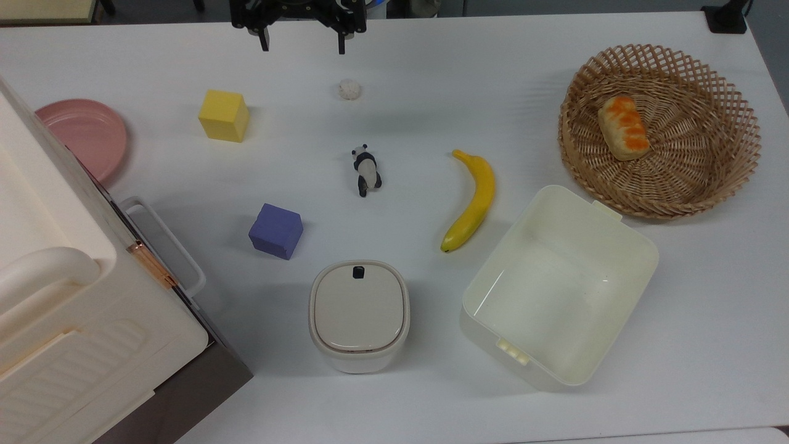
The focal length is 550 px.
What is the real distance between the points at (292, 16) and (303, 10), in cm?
2.6
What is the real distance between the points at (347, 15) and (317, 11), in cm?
5.3
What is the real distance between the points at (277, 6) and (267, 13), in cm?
2.1
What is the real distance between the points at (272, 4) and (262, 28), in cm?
5.1
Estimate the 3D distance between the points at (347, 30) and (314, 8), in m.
0.054
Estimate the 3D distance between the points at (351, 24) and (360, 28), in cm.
1.3
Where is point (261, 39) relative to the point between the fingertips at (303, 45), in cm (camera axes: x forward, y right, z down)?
-2.8, -4.6, 0.2
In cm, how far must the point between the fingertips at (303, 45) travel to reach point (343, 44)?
5.4
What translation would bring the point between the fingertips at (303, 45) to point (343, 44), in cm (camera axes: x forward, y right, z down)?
-2.1, 5.1, 0.5
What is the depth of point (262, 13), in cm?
61.2
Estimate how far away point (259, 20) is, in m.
0.613
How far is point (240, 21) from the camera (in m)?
0.620
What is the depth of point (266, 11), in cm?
61.5
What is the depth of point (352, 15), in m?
0.610
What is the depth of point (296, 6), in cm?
59.8
